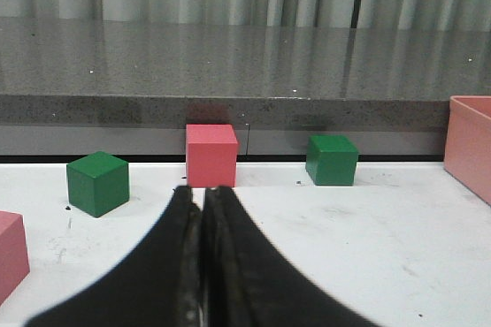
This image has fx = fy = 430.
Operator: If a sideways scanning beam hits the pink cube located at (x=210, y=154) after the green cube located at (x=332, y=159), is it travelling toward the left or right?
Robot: left
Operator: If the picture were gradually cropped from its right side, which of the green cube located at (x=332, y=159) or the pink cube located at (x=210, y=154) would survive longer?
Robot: the pink cube
